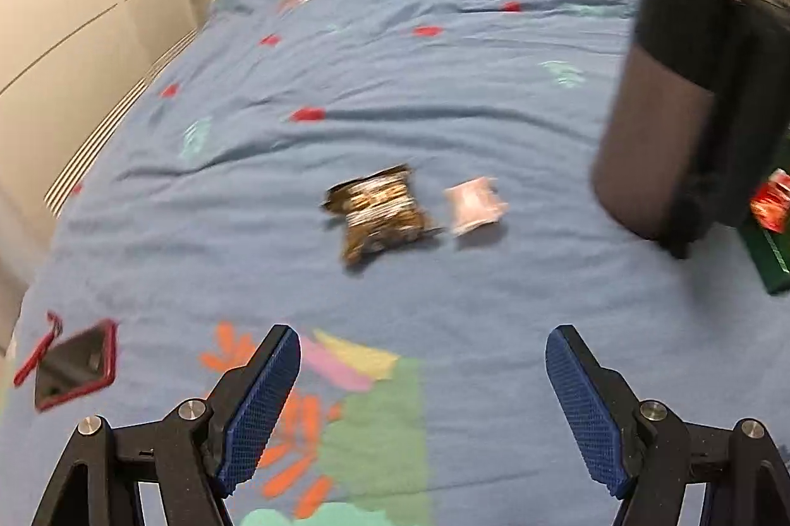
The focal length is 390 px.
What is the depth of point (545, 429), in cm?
21.5
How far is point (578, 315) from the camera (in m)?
0.26
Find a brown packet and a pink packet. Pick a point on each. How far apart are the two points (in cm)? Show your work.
Brown packet: at (376, 213), depth ≈ 30.8 cm
Pink packet: at (473, 204), depth ≈ 31.3 cm
Gap in the image plane ≈ 7.9 cm
Depth gap = 31.3 − 30.8 = 0.5 cm
Total distance = √(gap in the image plane² + depth gap²) = √(7.9² + 0.5²) = 7.9 cm
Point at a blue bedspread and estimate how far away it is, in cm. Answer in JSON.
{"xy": [417, 105], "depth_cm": 44.2}
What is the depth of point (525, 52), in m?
0.54
